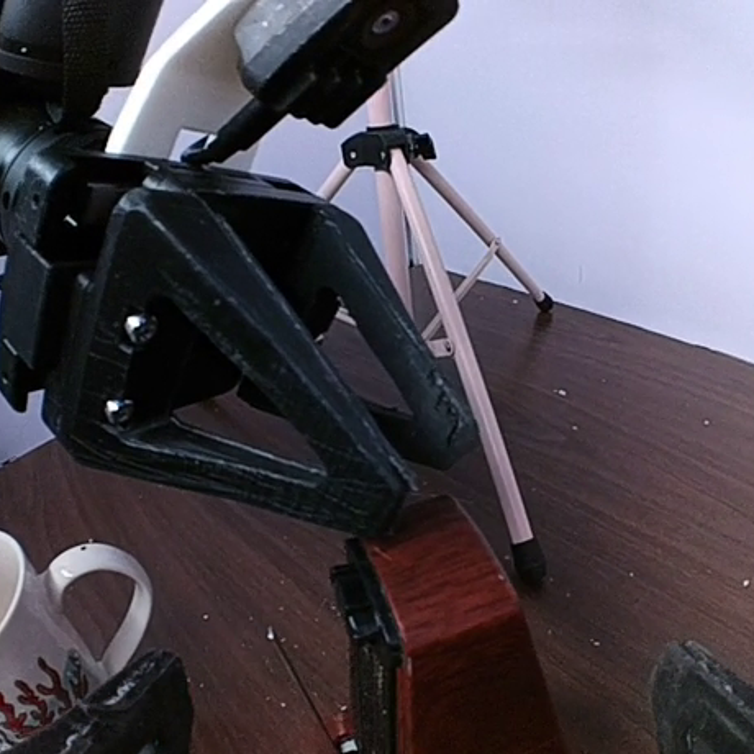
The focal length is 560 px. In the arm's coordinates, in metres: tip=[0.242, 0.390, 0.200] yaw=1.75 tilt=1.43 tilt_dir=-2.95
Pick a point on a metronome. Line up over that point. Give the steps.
Metronome: at (463, 656)
Going straight down, the gripper lands at: (428, 719)
Offset right in the image: about 0.008 m
Offset up in the image: about 0.008 m
Image right, in the arm's axes = (cos(yaw), sin(yaw)) = (cos(1.75), sin(1.75)) = (-0.178, 0.984)
Image up, in the arm's axes = (-sin(yaw), cos(yaw)) = (-0.984, -0.178)
Move = offset right * image right + offset up * image up = 0.008 * (-0.178, 0.984) + 0.008 * (-0.984, -0.178) = (-0.009, 0.006) m
Goal = tip + move = (0.242, 0.390) + (-0.009, 0.006) = (0.233, 0.396) m
Length of the move = sqrt((-0.009)^2 + 0.006^2) = 0.011 m
Lined up before moving (within 0.02 m)? 0.011 < 0.02, so yes
